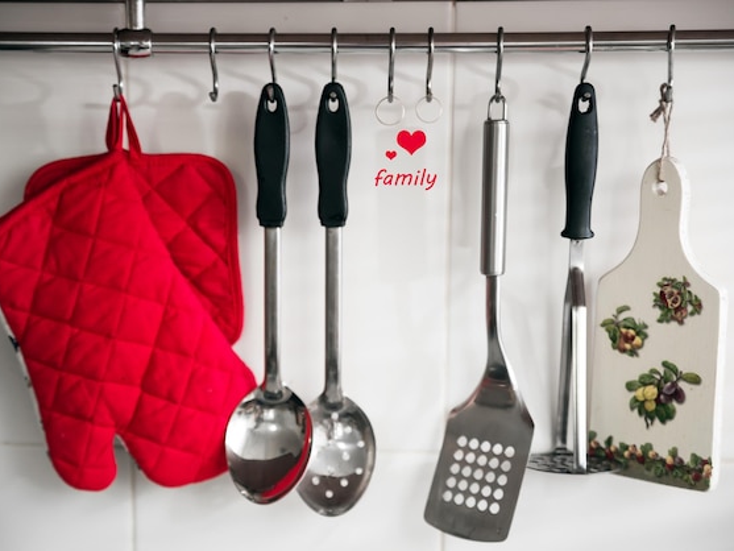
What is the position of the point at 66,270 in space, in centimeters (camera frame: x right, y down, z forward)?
(-27, 0, 73)

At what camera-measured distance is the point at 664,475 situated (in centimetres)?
75

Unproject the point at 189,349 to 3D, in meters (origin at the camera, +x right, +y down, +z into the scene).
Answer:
(-0.16, 0.07, 0.74)

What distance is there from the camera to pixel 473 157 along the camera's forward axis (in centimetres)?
78

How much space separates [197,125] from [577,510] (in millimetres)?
534

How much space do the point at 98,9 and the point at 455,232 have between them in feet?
1.32

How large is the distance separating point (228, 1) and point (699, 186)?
476 mm

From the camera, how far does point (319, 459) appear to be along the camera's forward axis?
0.78 metres

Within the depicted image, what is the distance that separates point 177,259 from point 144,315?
67mm

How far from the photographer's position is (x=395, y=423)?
81 centimetres

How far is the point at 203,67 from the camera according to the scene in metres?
0.78

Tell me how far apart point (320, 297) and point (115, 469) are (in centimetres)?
25

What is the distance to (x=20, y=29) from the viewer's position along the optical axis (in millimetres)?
782

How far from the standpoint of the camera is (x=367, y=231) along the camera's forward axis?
79 centimetres

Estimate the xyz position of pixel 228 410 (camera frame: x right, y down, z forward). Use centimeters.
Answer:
(-13, 13, 76)

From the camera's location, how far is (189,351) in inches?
29.2

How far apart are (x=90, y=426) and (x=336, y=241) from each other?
278 mm

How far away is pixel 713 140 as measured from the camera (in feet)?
2.50
